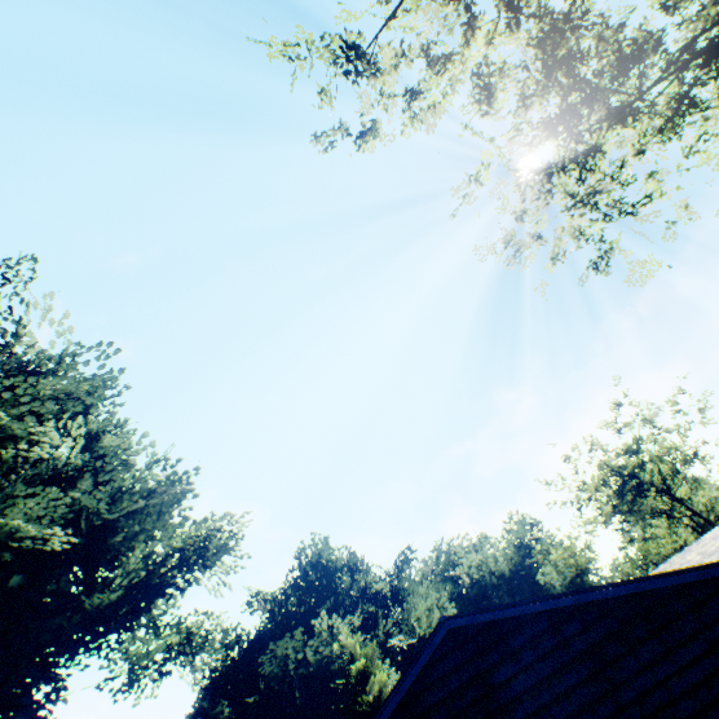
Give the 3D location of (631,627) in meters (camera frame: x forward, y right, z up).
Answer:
(7.04, 4.84, -4.77)

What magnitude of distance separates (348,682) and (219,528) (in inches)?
636

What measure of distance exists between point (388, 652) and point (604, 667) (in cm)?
4661

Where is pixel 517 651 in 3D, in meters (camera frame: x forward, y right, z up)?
(7.61, 3.02, -5.54)

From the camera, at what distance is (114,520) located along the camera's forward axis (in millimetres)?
27027

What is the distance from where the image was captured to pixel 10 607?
72.6 ft

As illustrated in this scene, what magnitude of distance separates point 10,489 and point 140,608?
1235cm

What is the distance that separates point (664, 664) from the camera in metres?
6.61

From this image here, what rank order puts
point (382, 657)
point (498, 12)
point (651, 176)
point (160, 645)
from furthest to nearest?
point (382, 657) → point (160, 645) → point (651, 176) → point (498, 12)

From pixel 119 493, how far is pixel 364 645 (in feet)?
82.3

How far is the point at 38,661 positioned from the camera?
1006 inches

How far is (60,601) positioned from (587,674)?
2532cm

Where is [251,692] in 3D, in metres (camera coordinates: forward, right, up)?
(36.63, -9.50, -29.66)

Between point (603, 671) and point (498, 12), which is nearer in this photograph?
point (603, 671)

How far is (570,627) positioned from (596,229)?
1073 centimetres

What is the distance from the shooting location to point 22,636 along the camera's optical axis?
2120 cm

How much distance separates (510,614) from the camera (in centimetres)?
755

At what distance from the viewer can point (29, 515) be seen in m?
21.2

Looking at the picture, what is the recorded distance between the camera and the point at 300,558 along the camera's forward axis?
4834 centimetres

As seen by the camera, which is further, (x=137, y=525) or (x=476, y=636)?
(x=137, y=525)

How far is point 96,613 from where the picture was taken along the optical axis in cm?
2449

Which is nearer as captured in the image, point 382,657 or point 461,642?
point 461,642

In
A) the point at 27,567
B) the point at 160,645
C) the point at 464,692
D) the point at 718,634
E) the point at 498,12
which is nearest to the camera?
the point at 718,634
